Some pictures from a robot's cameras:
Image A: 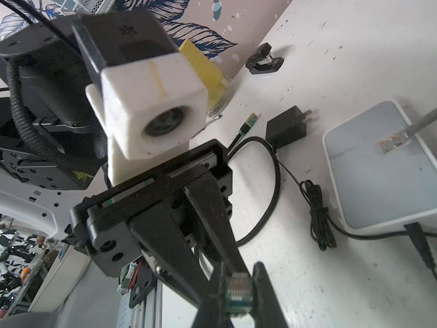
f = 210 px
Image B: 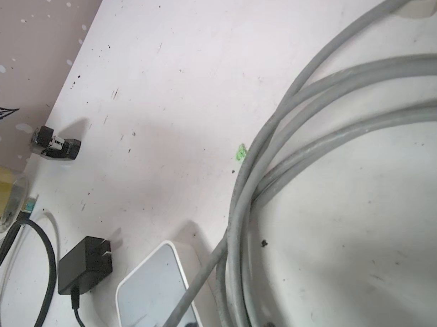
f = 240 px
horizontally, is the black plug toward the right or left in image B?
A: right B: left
B

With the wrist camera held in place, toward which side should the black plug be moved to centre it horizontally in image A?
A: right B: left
B

